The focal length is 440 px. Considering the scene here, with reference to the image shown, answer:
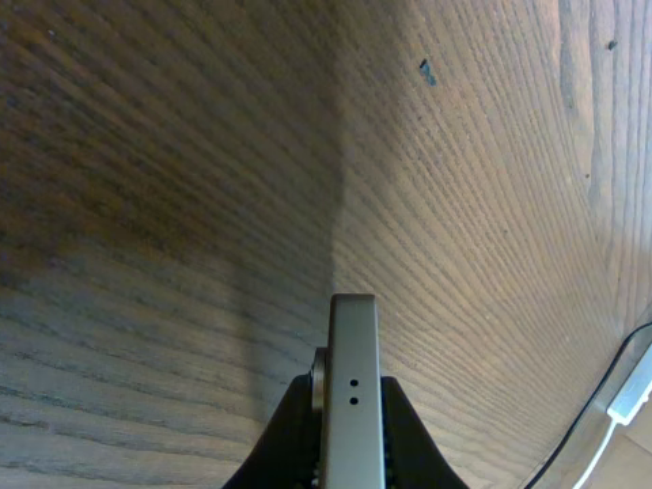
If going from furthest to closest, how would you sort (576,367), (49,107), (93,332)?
1. (576,367)
2. (93,332)
3. (49,107)

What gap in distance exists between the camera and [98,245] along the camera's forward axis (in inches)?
3.41

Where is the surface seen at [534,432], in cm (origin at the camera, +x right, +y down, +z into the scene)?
(18.3, 16.5, 37.2)

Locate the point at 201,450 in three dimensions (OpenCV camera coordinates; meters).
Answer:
(-0.035, 0.059, 0.128)

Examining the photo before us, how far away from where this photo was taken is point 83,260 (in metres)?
0.086

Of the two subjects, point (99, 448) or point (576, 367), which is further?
point (576, 367)

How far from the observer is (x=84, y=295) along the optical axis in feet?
0.293

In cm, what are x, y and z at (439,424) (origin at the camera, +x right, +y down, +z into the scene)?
(6.0, 9.6, 23.0)

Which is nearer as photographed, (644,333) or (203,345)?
(203,345)

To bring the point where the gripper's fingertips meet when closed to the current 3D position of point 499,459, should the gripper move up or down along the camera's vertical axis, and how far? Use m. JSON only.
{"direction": "down", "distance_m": 0.135}

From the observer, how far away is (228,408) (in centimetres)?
12.7

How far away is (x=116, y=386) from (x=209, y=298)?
28 millimetres

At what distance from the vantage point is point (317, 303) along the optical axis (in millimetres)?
130

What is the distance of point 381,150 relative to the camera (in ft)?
0.392

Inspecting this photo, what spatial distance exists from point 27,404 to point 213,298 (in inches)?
1.62

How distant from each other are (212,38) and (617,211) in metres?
0.270

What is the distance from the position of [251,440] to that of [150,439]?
0.035 m

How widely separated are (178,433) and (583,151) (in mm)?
199

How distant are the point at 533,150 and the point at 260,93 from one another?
4.79 inches

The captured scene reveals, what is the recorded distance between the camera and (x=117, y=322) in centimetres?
9.6

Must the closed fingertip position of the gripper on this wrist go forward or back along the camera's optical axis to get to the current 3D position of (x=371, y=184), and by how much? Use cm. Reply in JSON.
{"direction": "forward", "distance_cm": 2.8}

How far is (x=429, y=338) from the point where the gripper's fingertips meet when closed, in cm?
9.5

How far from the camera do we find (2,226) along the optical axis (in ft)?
0.250

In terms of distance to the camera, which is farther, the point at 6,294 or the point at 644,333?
the point at 644,333

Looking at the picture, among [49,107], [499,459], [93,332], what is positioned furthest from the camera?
[499,459]

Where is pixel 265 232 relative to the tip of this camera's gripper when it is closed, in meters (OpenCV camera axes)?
(-0.021, -0.037, 0.014)

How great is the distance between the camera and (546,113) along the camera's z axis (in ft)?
0.533
